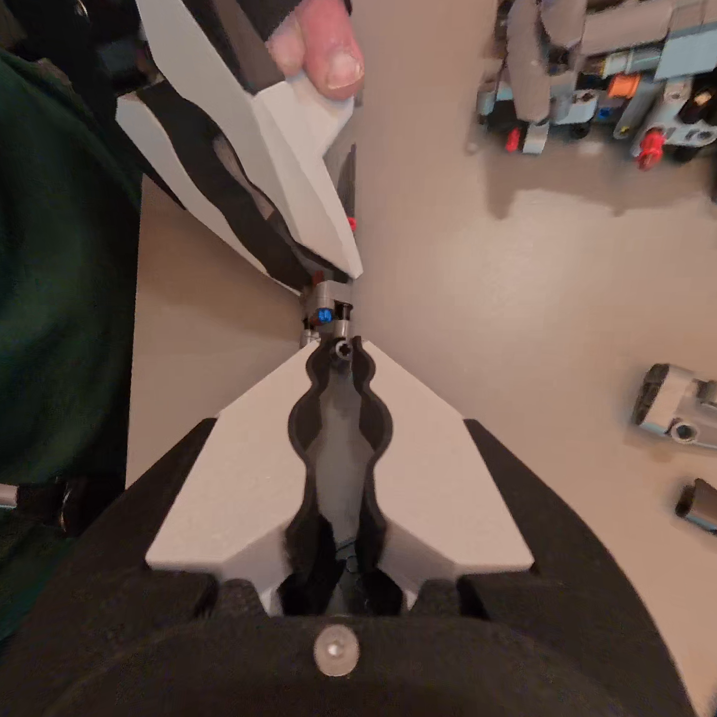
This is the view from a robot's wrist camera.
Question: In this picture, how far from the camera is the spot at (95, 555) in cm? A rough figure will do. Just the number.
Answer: 6

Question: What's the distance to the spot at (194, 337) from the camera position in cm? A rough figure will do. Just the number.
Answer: 18

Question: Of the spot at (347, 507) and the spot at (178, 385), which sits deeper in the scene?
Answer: spot at (178, 385)

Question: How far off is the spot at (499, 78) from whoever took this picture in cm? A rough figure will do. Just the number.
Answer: 17

